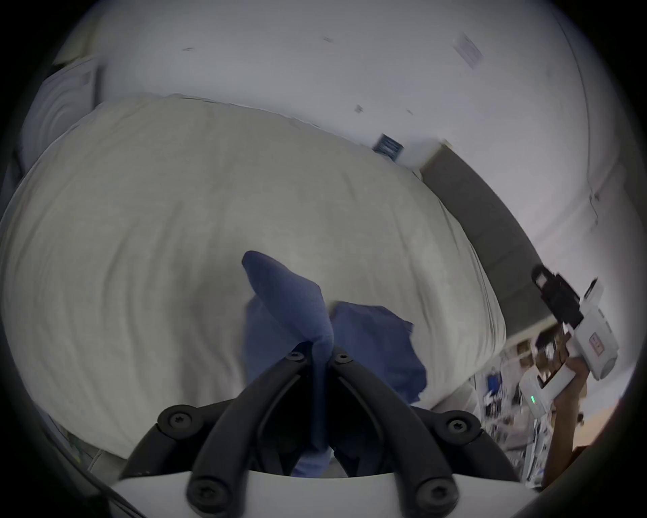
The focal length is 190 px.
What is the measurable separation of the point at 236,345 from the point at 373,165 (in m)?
0.911

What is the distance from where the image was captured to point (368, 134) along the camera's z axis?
37.69 inches

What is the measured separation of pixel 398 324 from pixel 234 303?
305 millimetres

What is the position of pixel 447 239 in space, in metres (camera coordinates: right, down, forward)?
(0.533, -0.089, 0.715)

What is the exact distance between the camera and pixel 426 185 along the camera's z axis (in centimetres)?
102.1

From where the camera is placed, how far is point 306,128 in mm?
783

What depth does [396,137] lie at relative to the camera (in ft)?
3.208

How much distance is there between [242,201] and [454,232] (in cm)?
89.0

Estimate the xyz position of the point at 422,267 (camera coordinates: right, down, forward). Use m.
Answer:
(0.292, 0.021, 0.520)

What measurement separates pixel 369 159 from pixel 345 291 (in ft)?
2.638

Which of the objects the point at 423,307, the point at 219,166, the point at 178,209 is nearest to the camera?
the point at 178,209

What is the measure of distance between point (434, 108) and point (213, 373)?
147.0cm

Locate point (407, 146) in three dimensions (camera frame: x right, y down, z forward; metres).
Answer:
(0.548, -0.740, 1.035)

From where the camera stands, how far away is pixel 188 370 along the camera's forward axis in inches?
6.72

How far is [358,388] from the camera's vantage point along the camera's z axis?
64 mm

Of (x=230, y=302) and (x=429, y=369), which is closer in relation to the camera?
(x=230, y=302)

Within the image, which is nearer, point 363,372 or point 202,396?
point 363,372

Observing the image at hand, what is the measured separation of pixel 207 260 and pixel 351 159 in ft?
2.376

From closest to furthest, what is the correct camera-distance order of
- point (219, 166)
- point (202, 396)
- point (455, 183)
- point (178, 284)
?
point (202, 396), point (178, 284), point (219, 166), point (455, 183)

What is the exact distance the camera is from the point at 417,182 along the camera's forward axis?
1040mm

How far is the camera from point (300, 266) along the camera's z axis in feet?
1.090

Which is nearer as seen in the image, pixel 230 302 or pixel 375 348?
pixel 230 302

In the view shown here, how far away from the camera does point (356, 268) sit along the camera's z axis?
15.50 inches
